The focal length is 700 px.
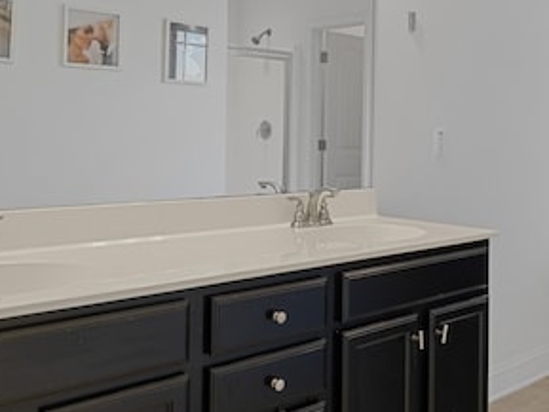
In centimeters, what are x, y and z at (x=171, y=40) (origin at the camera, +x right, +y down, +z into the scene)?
(-30, -49, 212)

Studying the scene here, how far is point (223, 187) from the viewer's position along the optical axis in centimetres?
224

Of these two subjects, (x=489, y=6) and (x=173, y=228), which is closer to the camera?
(x=173, y=228)

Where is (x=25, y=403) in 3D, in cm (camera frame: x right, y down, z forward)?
(-43, 35, 138)

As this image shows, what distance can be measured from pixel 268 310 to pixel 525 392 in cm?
205

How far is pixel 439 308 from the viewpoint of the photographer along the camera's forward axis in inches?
81.4

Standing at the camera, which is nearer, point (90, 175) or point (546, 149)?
point (90, 175)

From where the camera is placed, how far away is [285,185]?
7.90 ft

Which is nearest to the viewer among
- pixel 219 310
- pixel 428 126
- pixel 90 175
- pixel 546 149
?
pixel 219 310

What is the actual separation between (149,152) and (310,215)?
600mm

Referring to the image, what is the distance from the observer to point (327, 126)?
8.21 ft

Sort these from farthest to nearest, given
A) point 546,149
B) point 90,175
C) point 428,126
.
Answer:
1. point 546,149
2. point 428,126
3. point 90,175

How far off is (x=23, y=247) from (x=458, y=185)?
1.74 meters

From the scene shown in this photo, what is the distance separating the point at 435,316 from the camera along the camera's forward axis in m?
2.05

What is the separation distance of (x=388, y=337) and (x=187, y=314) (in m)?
0.64

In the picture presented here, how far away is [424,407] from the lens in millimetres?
2045

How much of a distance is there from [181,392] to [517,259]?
2.13m

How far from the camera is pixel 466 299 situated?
7.05 feet

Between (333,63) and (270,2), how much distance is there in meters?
0.34

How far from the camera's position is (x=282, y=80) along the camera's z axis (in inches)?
93.6

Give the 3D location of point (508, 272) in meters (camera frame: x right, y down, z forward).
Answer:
(1.09, 0.32, 3.17)

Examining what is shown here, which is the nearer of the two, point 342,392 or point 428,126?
point 342,392

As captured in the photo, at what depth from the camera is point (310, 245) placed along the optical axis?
6.67 ft
